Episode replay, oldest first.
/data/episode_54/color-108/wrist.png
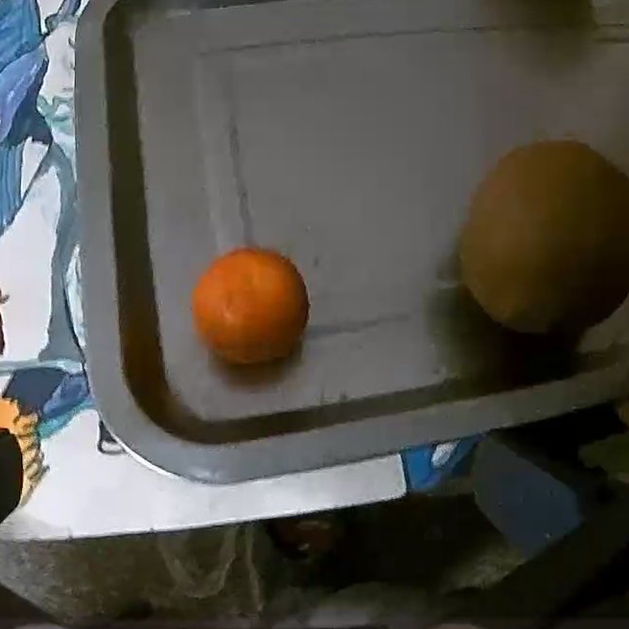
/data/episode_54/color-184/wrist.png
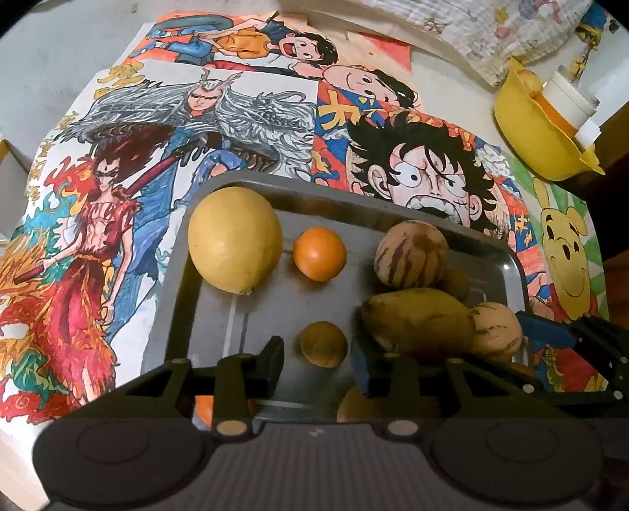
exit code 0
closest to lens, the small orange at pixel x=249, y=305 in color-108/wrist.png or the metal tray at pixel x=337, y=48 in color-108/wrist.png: small orange
